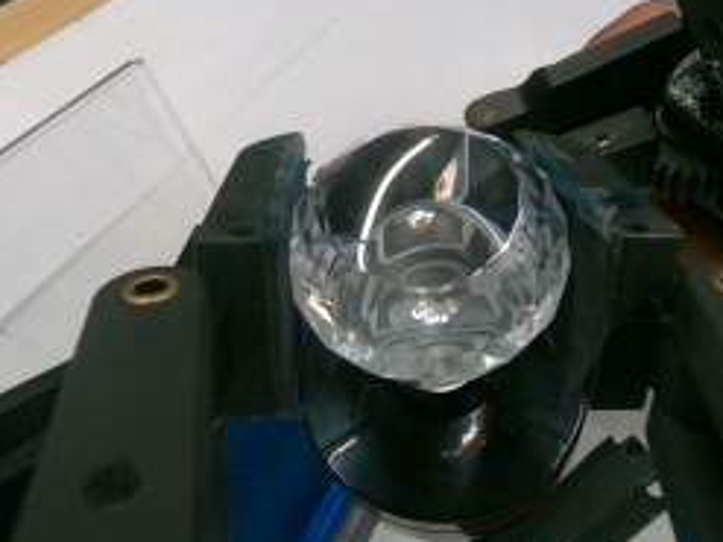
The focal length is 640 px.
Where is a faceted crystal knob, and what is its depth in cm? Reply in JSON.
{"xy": [428, 253], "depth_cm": 9.4}
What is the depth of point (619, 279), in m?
0.083
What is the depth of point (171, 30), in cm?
40.0
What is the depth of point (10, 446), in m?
0.070
